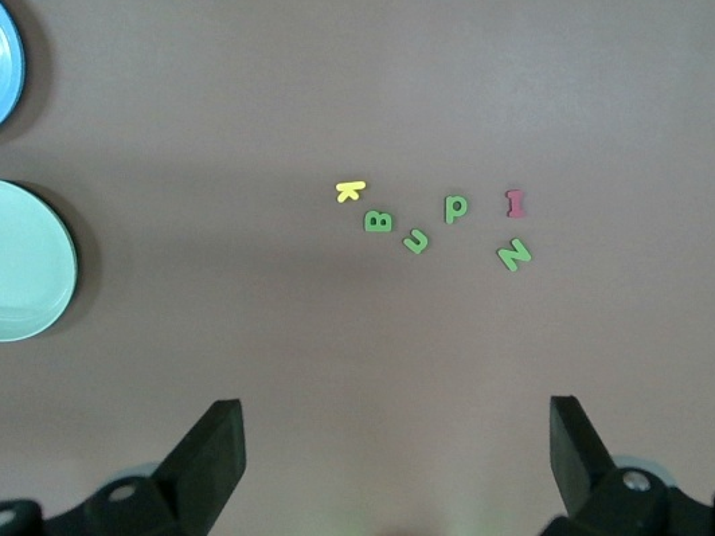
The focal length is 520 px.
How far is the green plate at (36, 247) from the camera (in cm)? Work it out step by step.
Physical size ≈ 16.1 cm
Edge pixels: (38, 198), (38, 332)
Size in pixels = 332 − 198 = 134 px
Distance = focal length × physical size ÷ size in pixels = 520 × 16.1 ÷ 134 = 62.5 cm
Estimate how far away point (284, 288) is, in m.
0.631
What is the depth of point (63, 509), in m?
0.689
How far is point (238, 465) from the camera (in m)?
0.143
